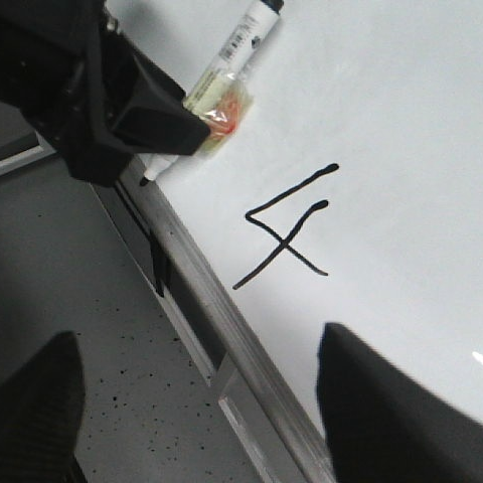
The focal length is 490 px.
[INFO] lateral and vertical fingertip move to the pen at x=261, y=17 (cm; use signs: + is right and down): (3.3, -8.4)
[INFO] the pen at x=261, y=17 depth along approach from the fingertips (cm): 17.7
